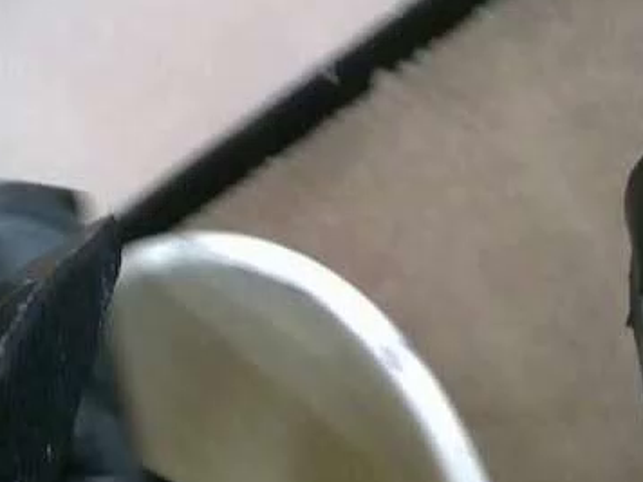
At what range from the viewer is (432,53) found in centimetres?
59.3

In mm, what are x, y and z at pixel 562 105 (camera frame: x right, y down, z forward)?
(215, -91, 524)

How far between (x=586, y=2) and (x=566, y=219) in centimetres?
17.7

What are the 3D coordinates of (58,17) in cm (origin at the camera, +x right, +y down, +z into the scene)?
(-21.0, -13.4, 46.0)

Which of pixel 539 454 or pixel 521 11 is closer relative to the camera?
pixel 539 454

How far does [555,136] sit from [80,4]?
409 mm

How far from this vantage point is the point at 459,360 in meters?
0.47

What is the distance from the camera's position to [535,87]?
0.54m

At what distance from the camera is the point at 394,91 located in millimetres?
594

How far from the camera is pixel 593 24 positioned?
1.777ft

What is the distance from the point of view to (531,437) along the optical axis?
0.43 metres

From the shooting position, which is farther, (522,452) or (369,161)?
(369,161)

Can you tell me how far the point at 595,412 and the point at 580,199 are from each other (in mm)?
136

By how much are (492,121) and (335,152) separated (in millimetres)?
154

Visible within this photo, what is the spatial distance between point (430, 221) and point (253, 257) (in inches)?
13.03

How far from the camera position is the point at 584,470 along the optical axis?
41.1cm

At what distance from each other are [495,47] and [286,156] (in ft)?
0.74

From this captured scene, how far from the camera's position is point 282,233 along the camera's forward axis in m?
0.58

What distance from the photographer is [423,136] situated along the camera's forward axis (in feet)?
1.85

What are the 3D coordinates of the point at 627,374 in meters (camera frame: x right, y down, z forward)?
(0.220, 0.072, 0.425)
